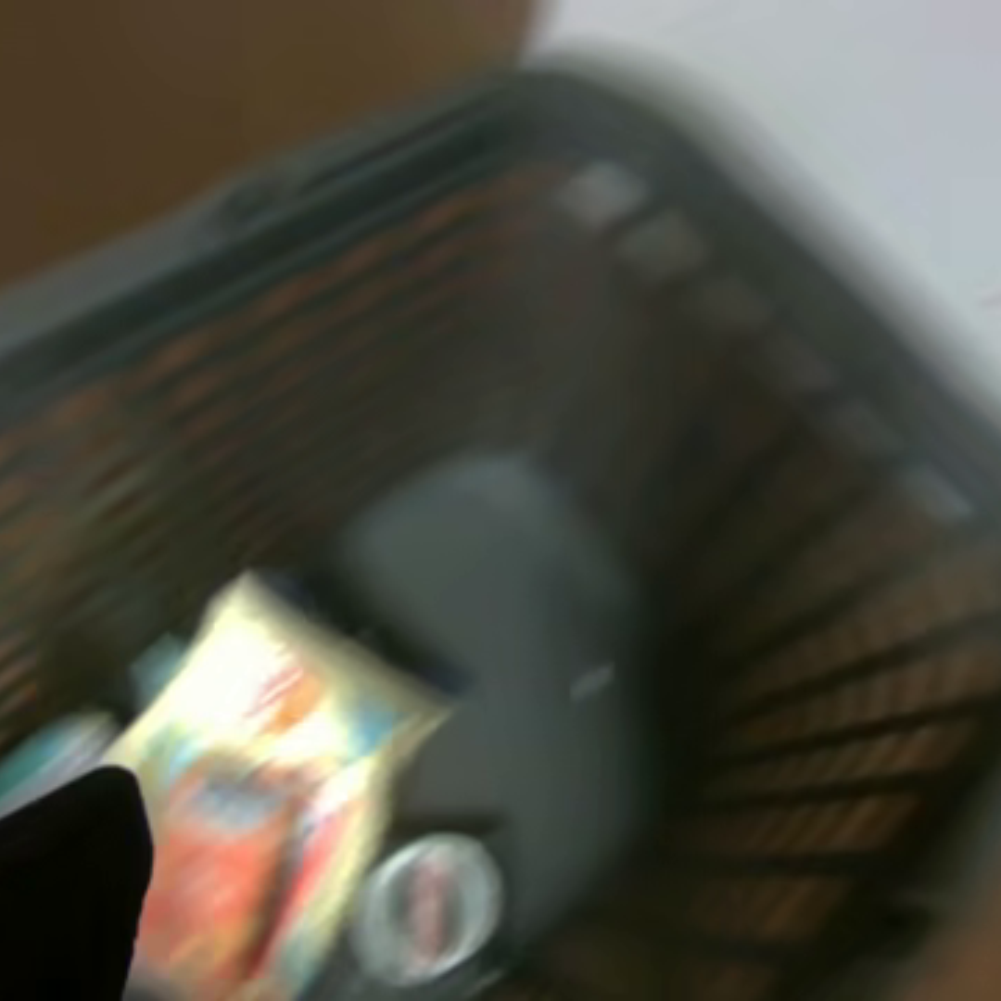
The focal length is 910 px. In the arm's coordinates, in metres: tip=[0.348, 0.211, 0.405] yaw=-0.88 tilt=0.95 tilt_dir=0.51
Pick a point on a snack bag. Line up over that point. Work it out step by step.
Snack bag: at (276, 735)
Spot straight below the gripper: (369, 928)
Error right in the picture ≈ -0.051 m
Error up in the picture ≈ 0.078 m
Picture right, in the arm's axes = (cos(yaw), sin(yaw)) = (cos(-0.88), sin(-0.88)) = (0.637, -0.771)
Picture up, in the arm's axes = (-sin(yaw), cos(yaw)) = (0.771, 0.637)
Move = error right × picture right + error up × picture up = -0.051 × (0.637, -0.771) + 0.078 × (0.771, 0.637) = (0.028, 0.089) m
Target = tip + move = (0.348, 0.211) + (0.028, 0.089) = (0.376, 0.300) m
Distance to move = √(0.028² + 0.089²) = 0.093 m
Lined up before moving (within 0.02 m)? 0.093 ≥ 0.02, so no
